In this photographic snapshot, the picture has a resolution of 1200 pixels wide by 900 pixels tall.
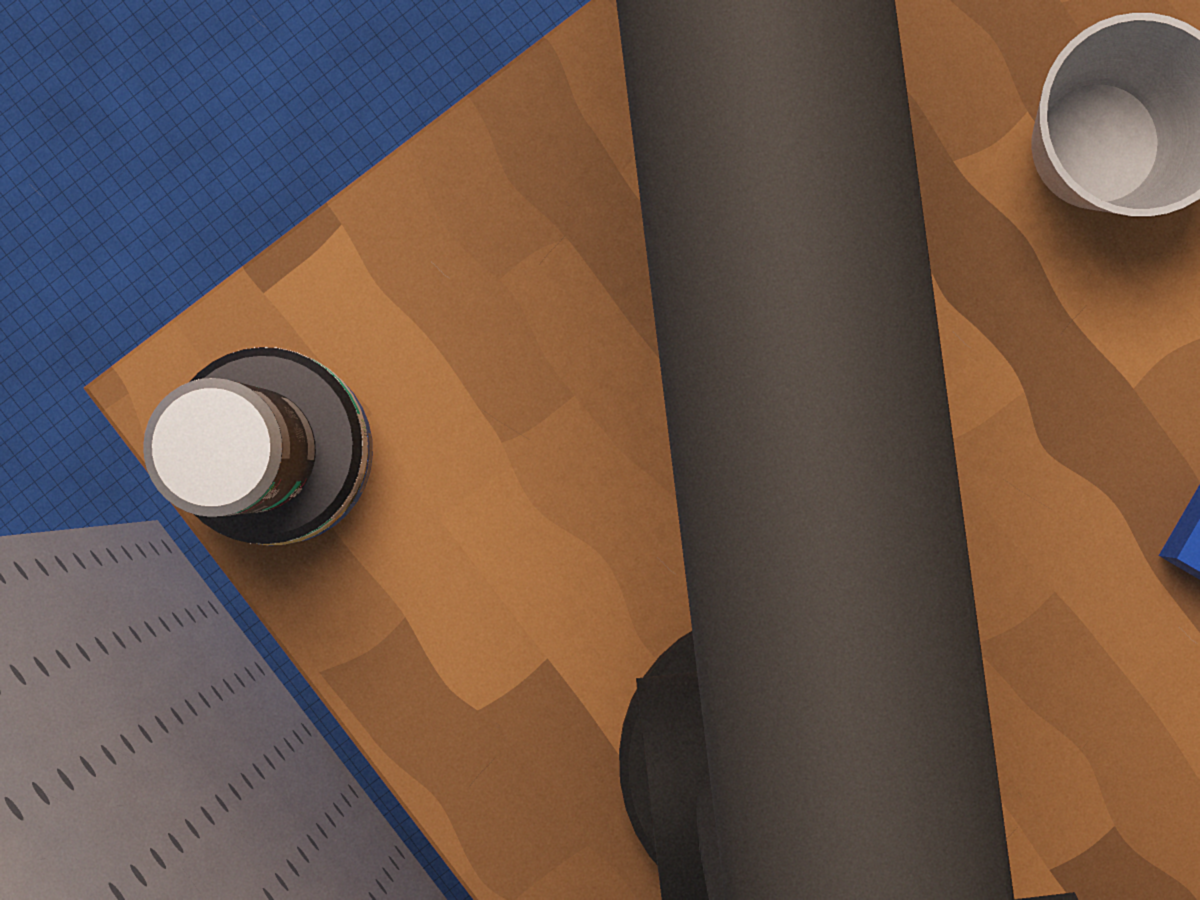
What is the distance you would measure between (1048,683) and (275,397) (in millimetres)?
383

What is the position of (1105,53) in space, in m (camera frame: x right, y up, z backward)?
(0.220, 0.172, -1.199)

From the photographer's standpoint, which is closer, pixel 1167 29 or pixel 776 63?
pixel 776 63

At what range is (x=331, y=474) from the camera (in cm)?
118.4

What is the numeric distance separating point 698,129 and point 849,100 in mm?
42

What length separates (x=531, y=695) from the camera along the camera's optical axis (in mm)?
1253

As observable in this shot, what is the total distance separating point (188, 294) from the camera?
86.09 inches

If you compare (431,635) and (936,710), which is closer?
(936,710)

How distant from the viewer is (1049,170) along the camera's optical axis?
1.19 metres

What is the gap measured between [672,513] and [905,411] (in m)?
0.51

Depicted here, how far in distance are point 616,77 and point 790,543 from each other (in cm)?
55.3

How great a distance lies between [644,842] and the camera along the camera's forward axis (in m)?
1.22

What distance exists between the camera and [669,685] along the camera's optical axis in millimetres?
1118

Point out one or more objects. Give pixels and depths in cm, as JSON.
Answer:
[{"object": "can", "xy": [228, 448], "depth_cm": 105.0}]

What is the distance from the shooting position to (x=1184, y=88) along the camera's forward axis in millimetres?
1199

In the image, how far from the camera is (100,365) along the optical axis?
7.173 feet

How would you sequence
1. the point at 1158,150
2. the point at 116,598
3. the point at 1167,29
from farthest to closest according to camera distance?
the point at 116,598
the point at 1158,150
the point at 1167,29

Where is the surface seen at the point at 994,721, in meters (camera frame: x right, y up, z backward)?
(0.179, -0.123, -1.253)
